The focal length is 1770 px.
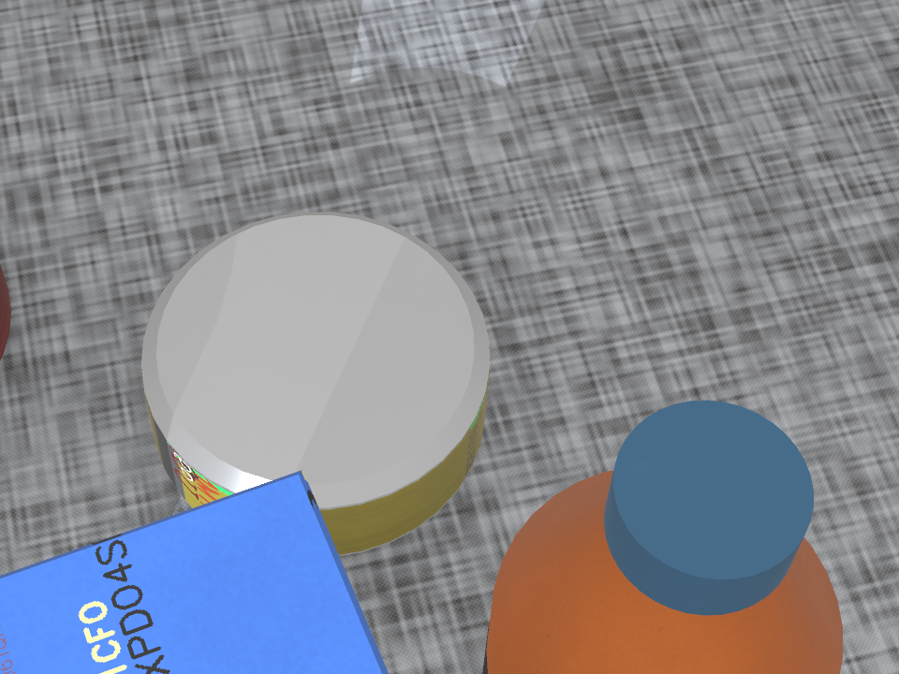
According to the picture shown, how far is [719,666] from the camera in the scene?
27.7cm

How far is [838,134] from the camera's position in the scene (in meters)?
0.514

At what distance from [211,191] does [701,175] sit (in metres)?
0.139

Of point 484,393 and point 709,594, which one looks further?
point 484,393

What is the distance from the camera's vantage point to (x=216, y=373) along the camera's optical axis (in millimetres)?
424

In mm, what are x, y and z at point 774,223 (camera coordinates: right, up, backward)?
(91, 32, -496)

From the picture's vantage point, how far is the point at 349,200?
0.495 metres

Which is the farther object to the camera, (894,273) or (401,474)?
(894,273)

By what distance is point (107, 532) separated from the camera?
0.439 meters

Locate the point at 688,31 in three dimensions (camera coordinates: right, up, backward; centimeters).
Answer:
(7.2, 9.2, -53.3)

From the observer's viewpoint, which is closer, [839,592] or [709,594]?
[709,594]

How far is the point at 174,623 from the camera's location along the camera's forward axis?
0.201 m

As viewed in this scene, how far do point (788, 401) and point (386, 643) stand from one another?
0.125 m

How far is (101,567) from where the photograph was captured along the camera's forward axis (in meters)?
0.204

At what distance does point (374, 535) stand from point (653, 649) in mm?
160

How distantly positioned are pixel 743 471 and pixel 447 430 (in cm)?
15.9

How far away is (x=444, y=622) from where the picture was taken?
42.9cm
